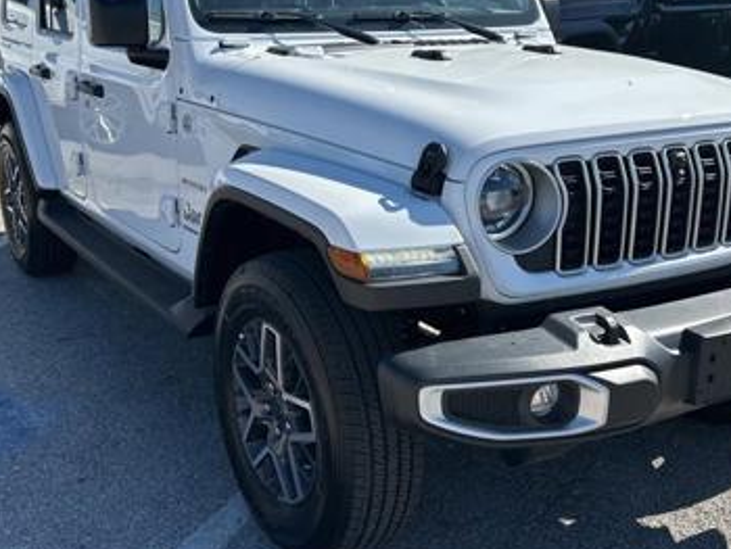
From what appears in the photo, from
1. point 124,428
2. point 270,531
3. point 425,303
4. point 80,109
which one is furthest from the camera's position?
point 80,109

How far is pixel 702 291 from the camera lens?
126 inches

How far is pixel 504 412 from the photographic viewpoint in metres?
2.52

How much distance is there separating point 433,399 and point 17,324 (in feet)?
10.9

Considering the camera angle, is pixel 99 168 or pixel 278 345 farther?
pixel 99 168

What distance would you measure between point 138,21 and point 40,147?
1.97 m

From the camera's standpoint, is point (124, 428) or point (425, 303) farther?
point (124, 428)

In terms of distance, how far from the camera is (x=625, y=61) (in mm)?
3850

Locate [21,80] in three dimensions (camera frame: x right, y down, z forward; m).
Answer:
(-1.83, -1.03, 5.62)

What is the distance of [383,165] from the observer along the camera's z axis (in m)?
2.91

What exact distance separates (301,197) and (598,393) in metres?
0.91

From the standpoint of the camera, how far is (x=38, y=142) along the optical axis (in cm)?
538

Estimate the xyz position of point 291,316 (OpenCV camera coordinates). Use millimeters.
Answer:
(-197, 111, 2806)

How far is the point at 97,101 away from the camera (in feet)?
15.1

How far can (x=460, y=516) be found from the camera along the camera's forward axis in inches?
135

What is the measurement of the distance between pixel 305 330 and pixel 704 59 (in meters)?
8.25

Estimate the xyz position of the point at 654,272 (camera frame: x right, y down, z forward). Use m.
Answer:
(0.81, -0.01, 2.98)

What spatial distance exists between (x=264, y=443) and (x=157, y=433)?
88 centimetres

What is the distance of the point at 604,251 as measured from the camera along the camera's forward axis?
291 centimetres

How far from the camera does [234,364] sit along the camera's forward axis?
3257mm

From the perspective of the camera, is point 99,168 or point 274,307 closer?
point 274,307

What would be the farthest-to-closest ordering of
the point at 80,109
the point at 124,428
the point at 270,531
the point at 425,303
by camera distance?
the point at 80,109, the point at 124,428, the point at 270,531, the point at 425,303

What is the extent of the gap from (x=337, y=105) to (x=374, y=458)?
3.38ft
